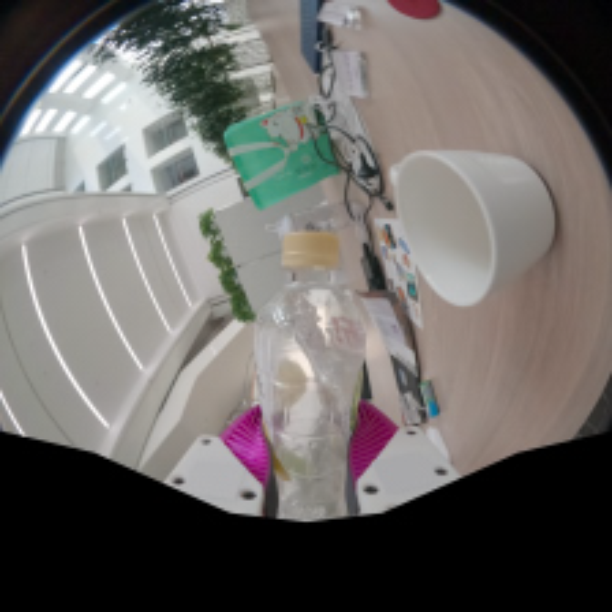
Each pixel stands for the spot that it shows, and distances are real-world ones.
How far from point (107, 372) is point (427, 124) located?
6.133 m

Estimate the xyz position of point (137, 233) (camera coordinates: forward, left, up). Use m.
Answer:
(6.085, 5.483, 2.323)

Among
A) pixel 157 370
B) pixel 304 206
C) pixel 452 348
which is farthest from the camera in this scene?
pixel 157 370

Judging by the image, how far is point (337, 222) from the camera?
24.05 inches

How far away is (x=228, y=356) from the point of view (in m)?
6.461

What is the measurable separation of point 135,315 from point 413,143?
719.3cm

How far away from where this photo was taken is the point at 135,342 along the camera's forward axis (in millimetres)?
5173

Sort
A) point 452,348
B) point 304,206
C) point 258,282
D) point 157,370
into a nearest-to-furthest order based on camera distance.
point 452,348 < point 304,206 < point 258,282 < point 157,370

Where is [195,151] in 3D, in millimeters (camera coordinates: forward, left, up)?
(6674, 4054, 5602)

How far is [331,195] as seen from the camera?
2.632 ft

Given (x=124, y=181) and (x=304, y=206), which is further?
(x=124, y=181)

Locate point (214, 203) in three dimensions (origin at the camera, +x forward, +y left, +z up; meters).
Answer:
(7.634, 3.310, 3.656)

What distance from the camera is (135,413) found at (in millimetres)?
3930

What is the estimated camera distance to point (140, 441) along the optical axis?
371.1 centimetres

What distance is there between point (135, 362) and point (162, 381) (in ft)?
3.028

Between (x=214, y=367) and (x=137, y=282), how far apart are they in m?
3.479

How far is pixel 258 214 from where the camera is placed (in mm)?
2756

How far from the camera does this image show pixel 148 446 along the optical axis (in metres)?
3.704

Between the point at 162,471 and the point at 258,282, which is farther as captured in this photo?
the point at 162,471

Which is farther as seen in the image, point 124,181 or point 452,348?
point 124,181

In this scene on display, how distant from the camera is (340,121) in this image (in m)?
0.372

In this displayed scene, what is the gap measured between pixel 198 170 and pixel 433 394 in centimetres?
933.8

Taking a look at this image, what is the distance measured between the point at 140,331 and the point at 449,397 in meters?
7.174
